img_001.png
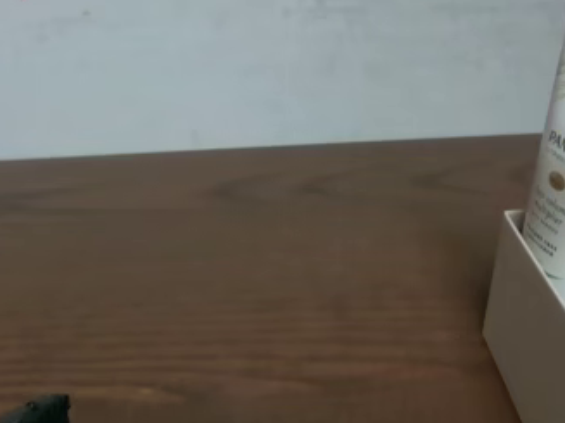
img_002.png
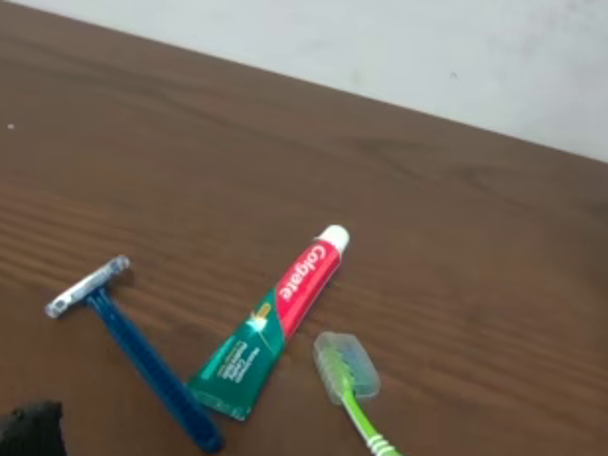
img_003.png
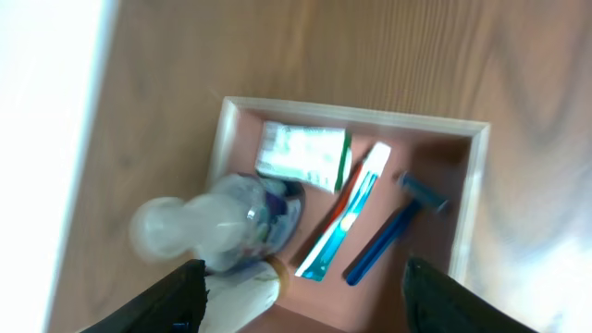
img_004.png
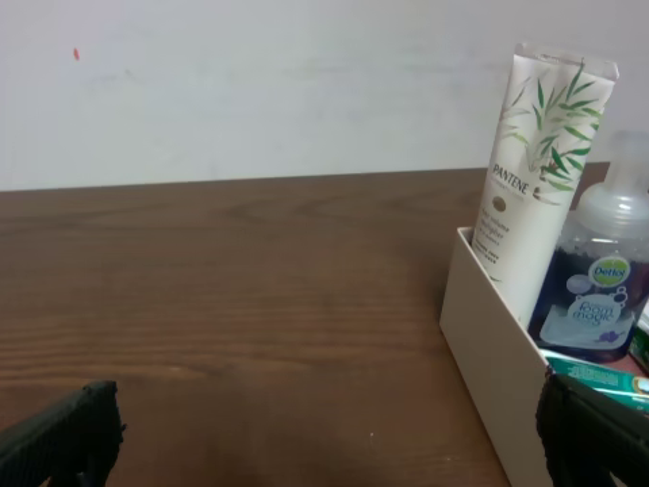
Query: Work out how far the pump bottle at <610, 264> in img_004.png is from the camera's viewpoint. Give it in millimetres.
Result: 279 mm.
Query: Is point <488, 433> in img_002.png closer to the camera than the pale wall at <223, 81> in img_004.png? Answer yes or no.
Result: Yes.
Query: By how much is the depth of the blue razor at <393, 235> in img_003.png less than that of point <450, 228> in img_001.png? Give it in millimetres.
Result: 183 mm.
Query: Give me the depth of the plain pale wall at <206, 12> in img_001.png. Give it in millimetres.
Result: 555 mm.
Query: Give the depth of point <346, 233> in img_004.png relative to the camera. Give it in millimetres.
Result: 487 mm.
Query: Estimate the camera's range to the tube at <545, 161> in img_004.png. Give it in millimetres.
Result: 230 mm.
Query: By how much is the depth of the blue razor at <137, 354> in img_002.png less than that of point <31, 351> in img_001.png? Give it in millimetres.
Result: 56 mm.
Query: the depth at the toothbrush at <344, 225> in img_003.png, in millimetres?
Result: 287 mm.
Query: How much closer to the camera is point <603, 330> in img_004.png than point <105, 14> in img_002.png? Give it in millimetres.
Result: 323 mm.
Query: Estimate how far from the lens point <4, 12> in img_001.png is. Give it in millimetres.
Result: 551 mm.
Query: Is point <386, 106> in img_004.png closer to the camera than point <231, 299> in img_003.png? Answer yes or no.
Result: No.
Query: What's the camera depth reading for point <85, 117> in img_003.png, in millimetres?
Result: 455 mm.
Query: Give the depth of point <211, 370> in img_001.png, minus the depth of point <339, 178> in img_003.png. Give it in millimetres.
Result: 58 mm.
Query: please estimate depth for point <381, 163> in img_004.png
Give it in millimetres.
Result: 626 mm.
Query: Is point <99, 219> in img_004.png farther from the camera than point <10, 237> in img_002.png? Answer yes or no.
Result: Yes.
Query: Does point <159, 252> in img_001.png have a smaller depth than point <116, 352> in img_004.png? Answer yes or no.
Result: No.
